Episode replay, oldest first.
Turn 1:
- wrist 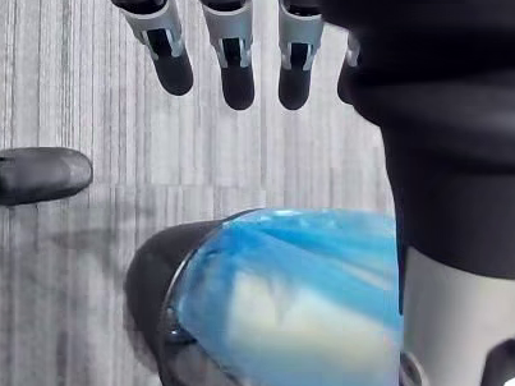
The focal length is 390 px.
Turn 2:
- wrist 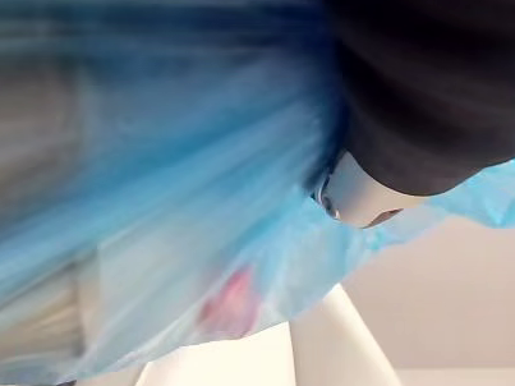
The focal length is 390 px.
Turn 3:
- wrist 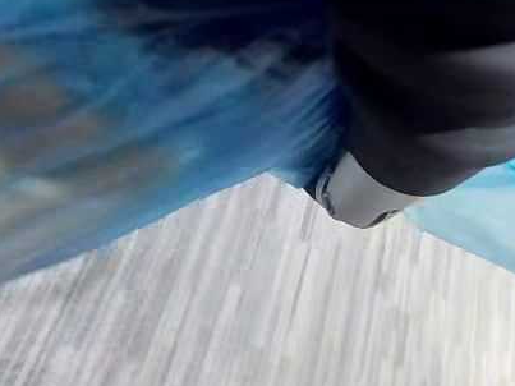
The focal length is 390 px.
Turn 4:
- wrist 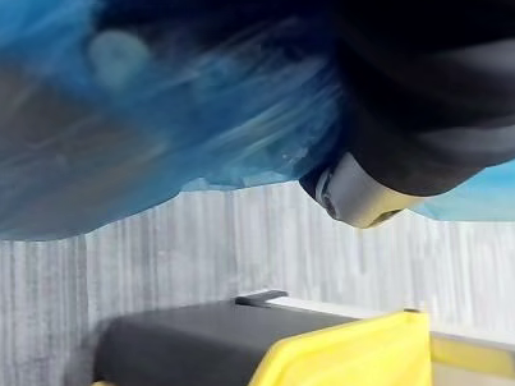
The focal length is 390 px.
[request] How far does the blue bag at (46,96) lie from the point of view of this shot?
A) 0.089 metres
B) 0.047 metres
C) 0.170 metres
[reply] A
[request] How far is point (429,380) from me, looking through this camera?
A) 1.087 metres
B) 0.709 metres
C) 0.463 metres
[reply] C
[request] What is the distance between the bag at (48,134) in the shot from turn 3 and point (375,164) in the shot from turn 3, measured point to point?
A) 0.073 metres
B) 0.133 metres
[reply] A
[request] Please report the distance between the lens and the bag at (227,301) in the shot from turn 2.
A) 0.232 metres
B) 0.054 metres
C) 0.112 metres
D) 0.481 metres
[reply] C
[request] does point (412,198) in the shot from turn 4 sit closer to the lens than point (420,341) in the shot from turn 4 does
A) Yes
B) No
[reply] A
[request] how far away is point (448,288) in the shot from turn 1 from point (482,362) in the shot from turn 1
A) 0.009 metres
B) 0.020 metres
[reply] B
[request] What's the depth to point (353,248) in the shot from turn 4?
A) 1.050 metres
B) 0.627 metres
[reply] A
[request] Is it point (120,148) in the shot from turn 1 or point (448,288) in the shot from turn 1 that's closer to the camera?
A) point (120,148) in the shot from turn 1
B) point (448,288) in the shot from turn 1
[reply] B
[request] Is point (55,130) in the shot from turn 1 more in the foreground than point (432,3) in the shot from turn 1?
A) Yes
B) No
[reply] B
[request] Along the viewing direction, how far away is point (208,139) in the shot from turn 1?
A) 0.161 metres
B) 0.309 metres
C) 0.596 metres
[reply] C
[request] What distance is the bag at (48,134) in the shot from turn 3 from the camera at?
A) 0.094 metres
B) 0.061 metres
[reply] A
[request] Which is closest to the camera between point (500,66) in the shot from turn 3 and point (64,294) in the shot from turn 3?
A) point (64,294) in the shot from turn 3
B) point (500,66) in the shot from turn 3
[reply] B
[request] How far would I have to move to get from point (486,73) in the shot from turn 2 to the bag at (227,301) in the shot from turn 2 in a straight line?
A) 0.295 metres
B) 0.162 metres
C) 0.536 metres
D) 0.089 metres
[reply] D
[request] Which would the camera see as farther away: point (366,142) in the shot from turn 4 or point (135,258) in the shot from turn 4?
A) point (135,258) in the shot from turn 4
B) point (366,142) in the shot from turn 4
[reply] A
